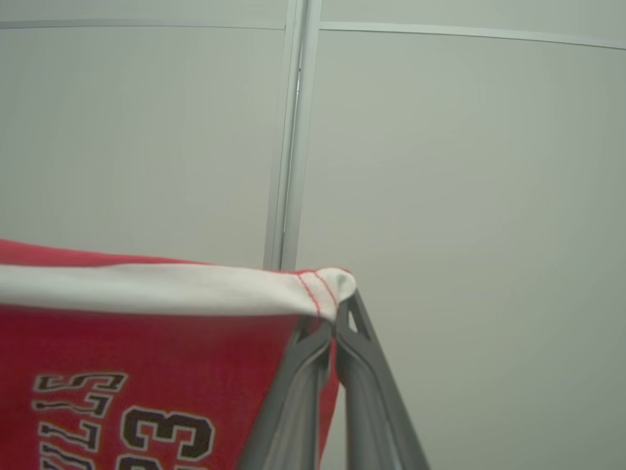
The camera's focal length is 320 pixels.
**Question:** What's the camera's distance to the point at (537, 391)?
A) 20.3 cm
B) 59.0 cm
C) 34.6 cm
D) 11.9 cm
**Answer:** B

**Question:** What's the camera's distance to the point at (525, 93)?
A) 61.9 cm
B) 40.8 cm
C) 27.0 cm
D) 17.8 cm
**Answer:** A

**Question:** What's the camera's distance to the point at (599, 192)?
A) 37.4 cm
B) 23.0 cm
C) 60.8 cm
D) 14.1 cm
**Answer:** C

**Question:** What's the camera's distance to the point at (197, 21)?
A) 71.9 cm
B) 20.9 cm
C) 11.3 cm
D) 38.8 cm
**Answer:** A

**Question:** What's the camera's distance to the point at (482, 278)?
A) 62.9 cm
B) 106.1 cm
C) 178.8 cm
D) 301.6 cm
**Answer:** A

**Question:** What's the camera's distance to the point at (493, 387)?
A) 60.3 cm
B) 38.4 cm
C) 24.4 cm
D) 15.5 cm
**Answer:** A

